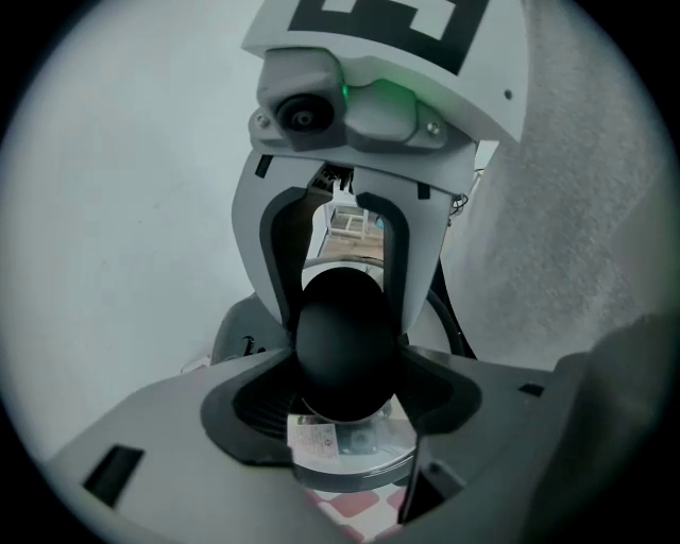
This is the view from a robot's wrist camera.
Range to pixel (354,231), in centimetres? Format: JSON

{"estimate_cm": 179.9}

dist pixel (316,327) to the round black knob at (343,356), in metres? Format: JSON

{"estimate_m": 0.022}

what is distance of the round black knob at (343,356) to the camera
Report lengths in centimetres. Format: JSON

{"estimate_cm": 7.8}

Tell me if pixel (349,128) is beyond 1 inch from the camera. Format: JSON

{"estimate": true}

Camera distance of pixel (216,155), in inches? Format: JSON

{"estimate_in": 12.3}

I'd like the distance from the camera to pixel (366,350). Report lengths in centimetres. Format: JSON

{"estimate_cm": 8.0}

